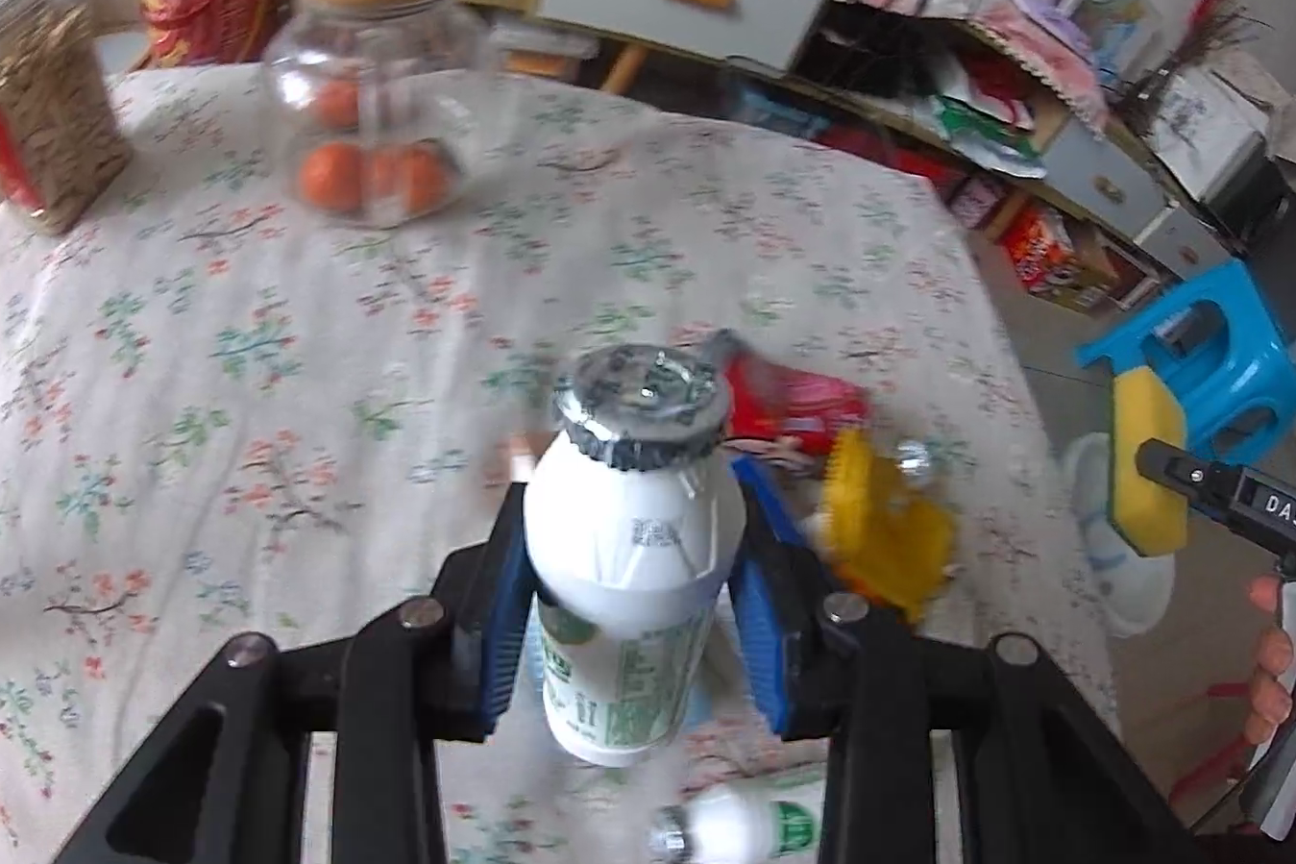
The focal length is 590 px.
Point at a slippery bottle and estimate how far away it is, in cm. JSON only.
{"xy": [631, 508], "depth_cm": 8.7}
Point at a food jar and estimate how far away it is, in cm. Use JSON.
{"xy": [370, 131], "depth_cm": 23.0}
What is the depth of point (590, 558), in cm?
8.7
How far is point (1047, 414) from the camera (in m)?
0.873
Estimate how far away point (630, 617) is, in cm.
8.9
